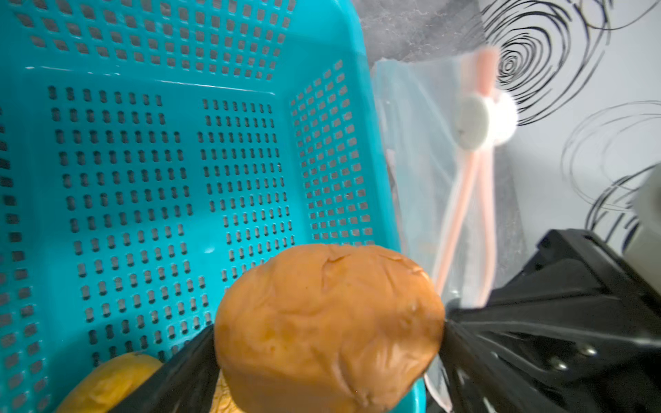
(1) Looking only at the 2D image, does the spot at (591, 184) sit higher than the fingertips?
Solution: Yes.
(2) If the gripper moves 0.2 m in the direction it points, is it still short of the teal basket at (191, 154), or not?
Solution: No.
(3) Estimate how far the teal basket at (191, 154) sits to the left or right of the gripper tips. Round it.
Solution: Left 0.12 m.
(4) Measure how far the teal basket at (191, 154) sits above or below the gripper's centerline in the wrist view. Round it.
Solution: Up 0.03 m.
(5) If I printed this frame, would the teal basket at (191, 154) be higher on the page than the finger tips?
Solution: Yes.
